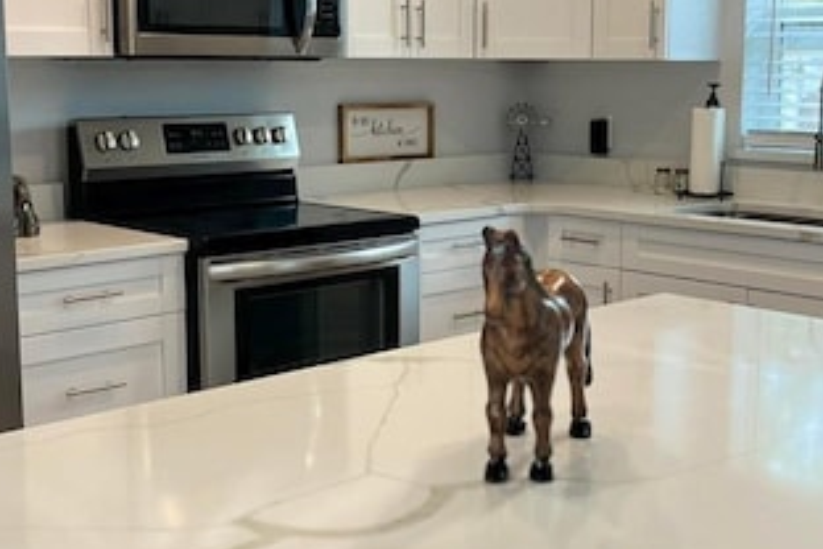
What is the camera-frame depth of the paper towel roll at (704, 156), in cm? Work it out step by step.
Edges: (708, 106), (704, 196)
Real size parallel to the image plane ~ 31.6 cm
Size in the image = sqrt((708 - 704)**2 + (196 - 106)**2) = 90 px
Focal length ~ 1230 px
Depth = focal length * real size / size in the image = 1230 * 31.6 / 90 = 431.9 cm
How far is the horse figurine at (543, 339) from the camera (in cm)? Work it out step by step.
Edges: (504, 228), (504, 481)
Real size parallel to the image plane ~ 27.2 cm
Size in the image = 481 - 228 = 253 px
Depth = focal length * real size / size in the image = 1230 * 27.2 / 253 = 132.2 cm
